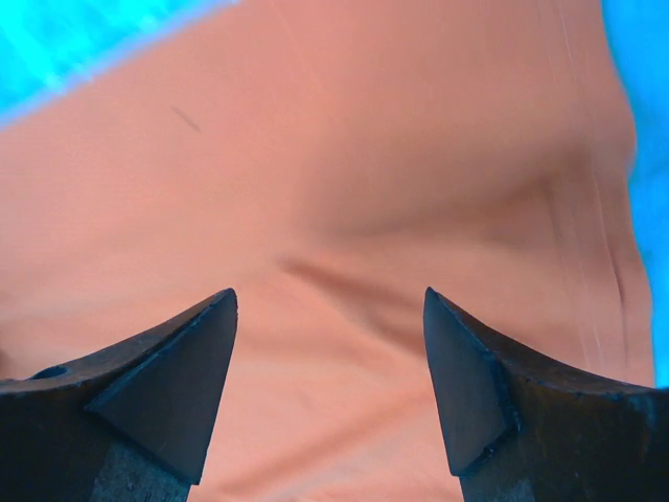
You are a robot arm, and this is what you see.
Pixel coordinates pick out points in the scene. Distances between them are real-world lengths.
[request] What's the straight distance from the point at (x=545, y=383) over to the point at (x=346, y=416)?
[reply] 19.7 centimeters
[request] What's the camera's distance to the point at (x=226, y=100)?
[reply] 18.2 centimeters
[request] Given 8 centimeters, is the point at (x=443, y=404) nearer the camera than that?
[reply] no
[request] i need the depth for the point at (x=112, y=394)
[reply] 7.0 centimeters
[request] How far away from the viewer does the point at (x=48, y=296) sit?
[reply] 26.4 centimeters
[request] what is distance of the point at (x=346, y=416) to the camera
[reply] 24.4 centimeters
